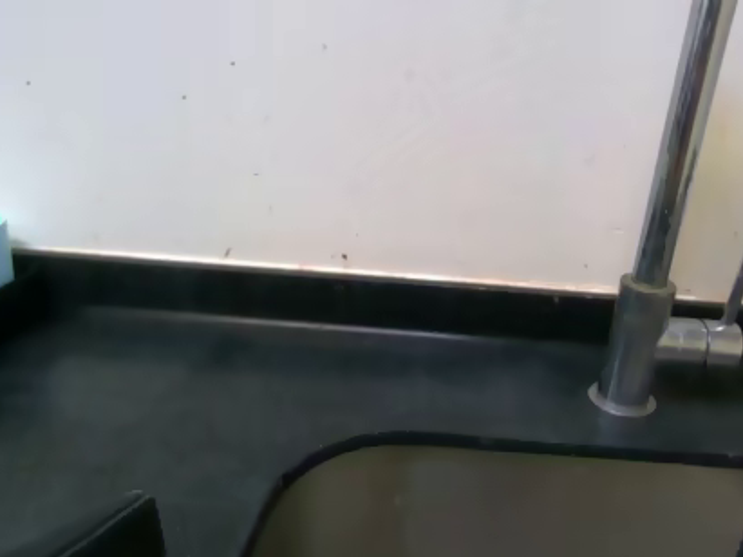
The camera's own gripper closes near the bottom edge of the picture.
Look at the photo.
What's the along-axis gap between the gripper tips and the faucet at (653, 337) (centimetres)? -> Around 26 centimetres forward.
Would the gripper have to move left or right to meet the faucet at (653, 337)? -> Pretty sure it's right.
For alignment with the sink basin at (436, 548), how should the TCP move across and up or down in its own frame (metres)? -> Move 0.01 metres to the left and 0.24 metres down.
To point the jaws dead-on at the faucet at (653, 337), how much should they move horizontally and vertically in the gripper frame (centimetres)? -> The alignment correction needed for the faucet at (653, 337) in the gripper's frame is 12 centimetres to the right and 10 centimetres down.
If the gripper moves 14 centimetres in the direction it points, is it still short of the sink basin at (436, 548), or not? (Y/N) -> Y
